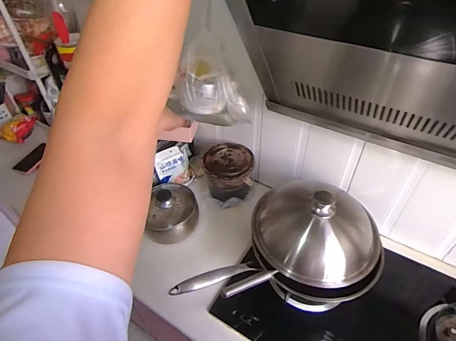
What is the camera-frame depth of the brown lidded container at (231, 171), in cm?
101.9
